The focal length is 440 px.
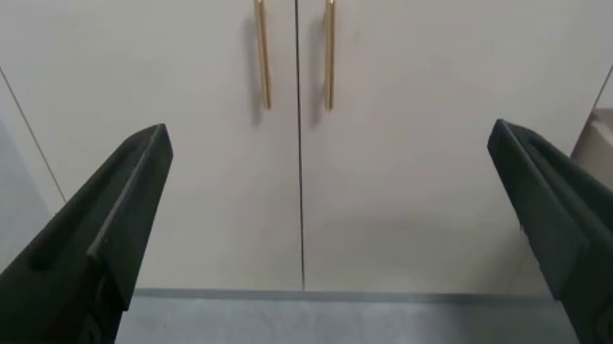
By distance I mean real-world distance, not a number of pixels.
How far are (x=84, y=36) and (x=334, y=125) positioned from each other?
33.6cm

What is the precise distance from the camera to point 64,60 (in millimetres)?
543

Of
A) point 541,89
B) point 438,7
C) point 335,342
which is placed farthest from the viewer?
point 335,342

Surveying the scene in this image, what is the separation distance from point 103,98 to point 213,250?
34.1 centimetres

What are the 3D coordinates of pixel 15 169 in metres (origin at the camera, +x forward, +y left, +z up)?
(0.645, 0.436, 0.004)

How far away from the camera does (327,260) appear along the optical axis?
819mm

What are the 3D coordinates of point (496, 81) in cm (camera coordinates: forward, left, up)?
(55.8, -24.3, 11.6)

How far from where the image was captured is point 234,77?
55.8 cm

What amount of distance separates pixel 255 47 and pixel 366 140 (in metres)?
0.206

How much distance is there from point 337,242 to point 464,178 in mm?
245

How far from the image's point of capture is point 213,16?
0.502 meters

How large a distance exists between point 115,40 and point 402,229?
1.729 ft

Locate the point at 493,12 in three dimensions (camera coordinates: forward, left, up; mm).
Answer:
(497, -214, 183)

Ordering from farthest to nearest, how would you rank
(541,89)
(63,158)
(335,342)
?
(335,342) > (63,158) > (541,89)

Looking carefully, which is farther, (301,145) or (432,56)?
(301,145)

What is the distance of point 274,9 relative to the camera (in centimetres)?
49.7

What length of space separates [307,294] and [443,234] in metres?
0.346

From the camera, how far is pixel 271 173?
2.206 ft

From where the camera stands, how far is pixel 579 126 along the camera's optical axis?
1.980ft

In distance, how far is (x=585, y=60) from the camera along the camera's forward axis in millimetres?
537

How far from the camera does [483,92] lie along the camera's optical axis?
57.0 centimetres

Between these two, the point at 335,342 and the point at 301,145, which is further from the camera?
the point at 335,342

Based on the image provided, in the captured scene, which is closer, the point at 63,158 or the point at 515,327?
the point at 63,158
